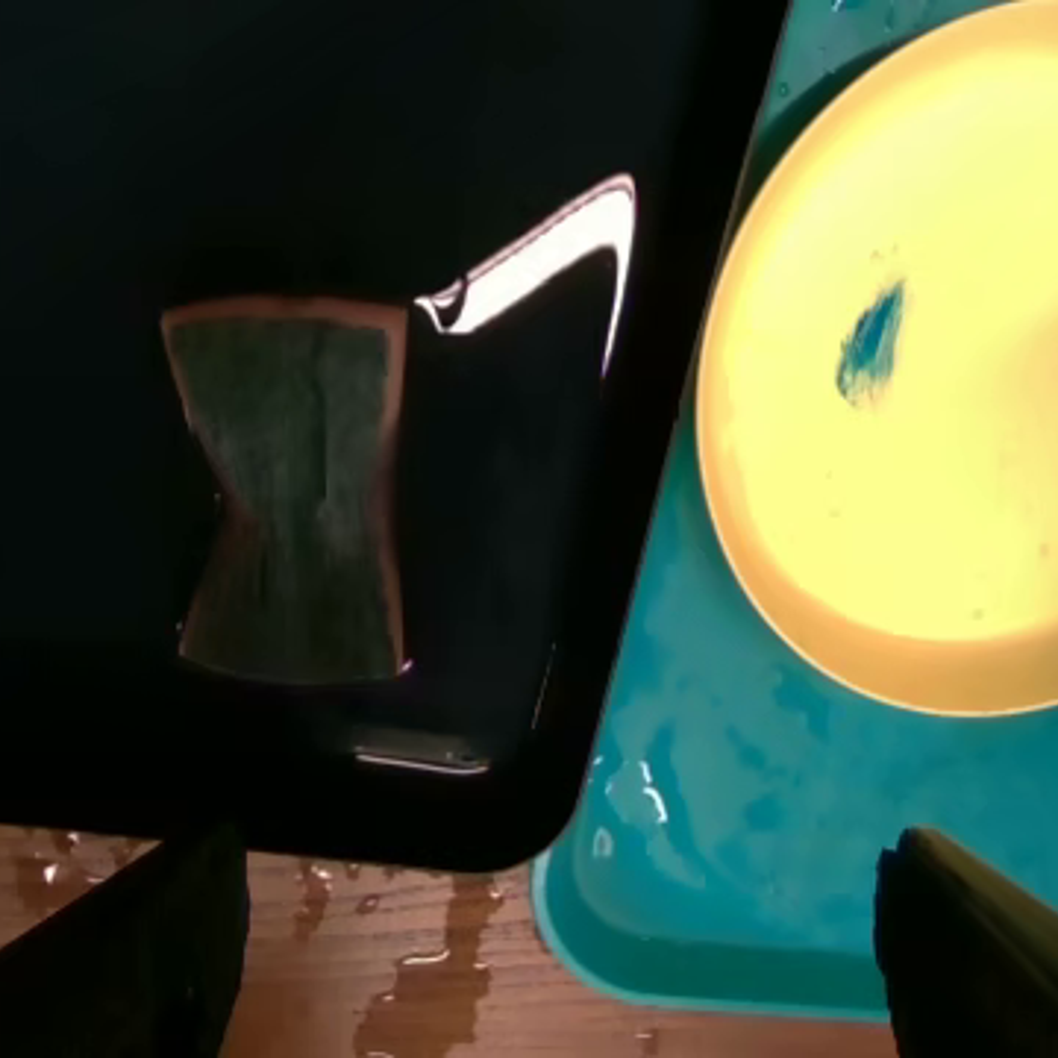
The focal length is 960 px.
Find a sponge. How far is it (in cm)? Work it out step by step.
Position in the image: (295, 486)
Edge pixels: (283, 301), (283, 683)
Span in pixels = 683 - 301 = 382 px
Real span ~ 9.2 cm
Distance from the camera = focal length * real span / span in pixels = 960 * 9.2 / 382 = 23.1 cm
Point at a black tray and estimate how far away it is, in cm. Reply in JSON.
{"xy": [36, 177], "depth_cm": 21.7}
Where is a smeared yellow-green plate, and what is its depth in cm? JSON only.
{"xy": [1035, 383], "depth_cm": 26.6}
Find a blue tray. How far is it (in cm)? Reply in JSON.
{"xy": [742, 794], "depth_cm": 29.5}
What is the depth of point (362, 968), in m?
0.29
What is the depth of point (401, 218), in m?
0.23
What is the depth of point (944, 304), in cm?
25.6
